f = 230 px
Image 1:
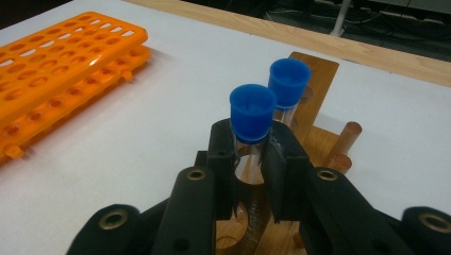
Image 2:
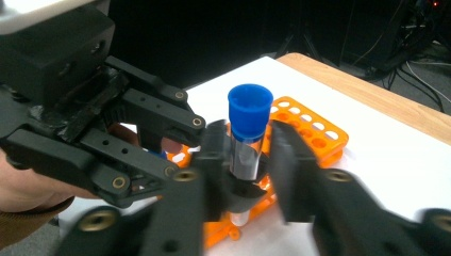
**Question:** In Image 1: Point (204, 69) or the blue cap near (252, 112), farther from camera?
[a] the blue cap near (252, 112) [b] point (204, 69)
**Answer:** b

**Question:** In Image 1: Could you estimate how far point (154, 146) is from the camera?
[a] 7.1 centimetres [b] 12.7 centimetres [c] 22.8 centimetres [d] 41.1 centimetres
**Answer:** c

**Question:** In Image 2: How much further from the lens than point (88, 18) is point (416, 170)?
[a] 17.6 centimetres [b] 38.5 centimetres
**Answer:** a

